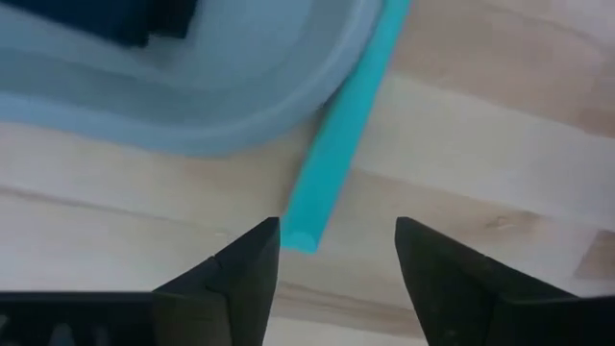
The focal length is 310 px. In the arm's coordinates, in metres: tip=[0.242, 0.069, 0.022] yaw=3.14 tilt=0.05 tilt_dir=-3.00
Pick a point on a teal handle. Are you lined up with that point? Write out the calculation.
Teal handle: pixel (347, 125)
Spot straight below the gripper: (330, 196)
Offset right in the image ~ 0.006 m
Offset up in the image ~ 0.030 m
Image right, in the arm's axes = (cos(yaw), sin(yaw)) = (cos(3.14), sin(3.14)) = (-1.000, 0.002)
Image up, in the arm's axes = (-sin(yaw), cos(yaw)) = (-0.002, -1.000)
Move = offset right * image right + offset up * image up = 0.006 * (-1.000, 0.002) + 0.030 * (-0.002, -1.000) = (-0.006, -0.030) m
Goal = tip + move = (0.242, 0.069) + (-0.006, -0.030) = (0.236, 0.039) m
Length of the move = sqrt((-0.006)**2 + (-0.030)**2) = 0.031 m
Lined up (within 0.02 m)? 0.031 >= 0.02, so no
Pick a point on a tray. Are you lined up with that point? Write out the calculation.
Tray: pixel (251, 91)
Spot straight below the gripper: (330, 196)
Offset right in the image ~ -0.031 m
Offset up in the image ~ 0.044 m
Image right, in the arm's axes = (cos(yaw), sin(yaw)) = (cos(3.14), sin(3.14)) = (-1.000, 0.002)
Image up, in the arm's axes = (-sin(yaw), cos(yaw)) = (-0.002, -1.000)
Move = offset right * image right + offset up * image up = -0.031 * (-1.000, 0.002) + 0.044 * (-0.002, -1.000) = (0.031, -0.044) m
Goal = tip + move = (0.242, 0.069) + (0.031, -0.044) = (0.273, 0.025) m
Length of the move = sqrt(0.031**2 + (-0.044)**2) = 0.054 m
Lined up (within 0.02 m)? 0.054 >= 0.02, so no
